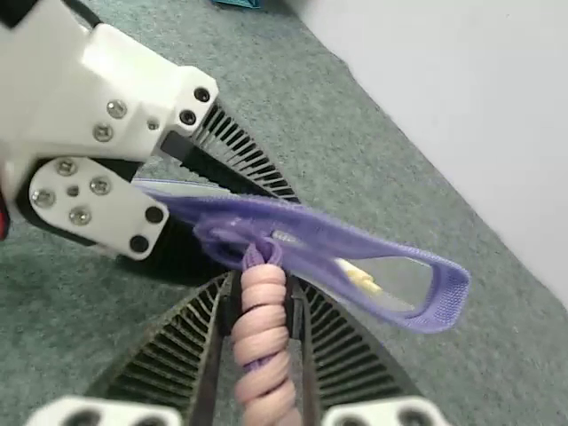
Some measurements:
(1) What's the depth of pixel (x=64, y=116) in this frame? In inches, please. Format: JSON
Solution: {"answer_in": 4.3}
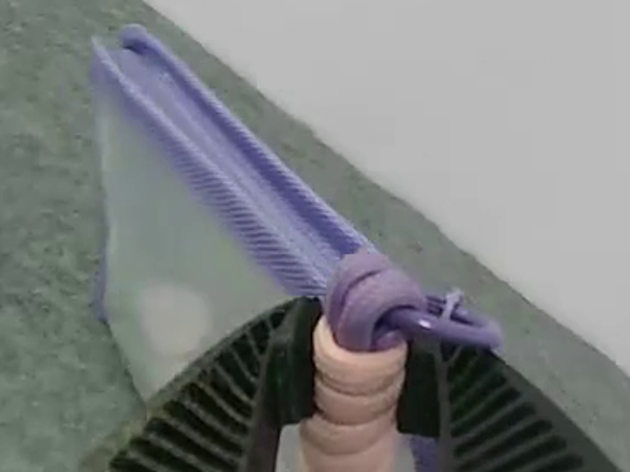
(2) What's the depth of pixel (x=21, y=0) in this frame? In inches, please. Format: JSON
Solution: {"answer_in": 16.9}
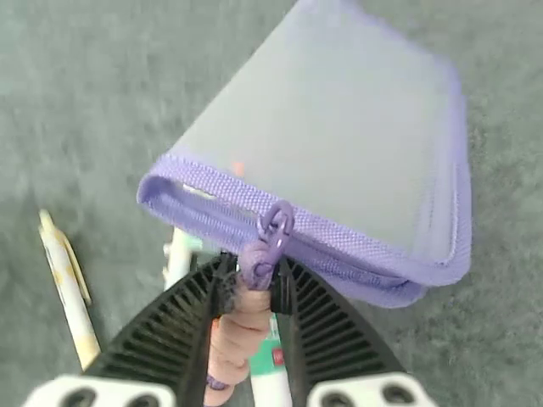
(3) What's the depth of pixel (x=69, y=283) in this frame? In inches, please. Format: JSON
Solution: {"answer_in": 8.9}
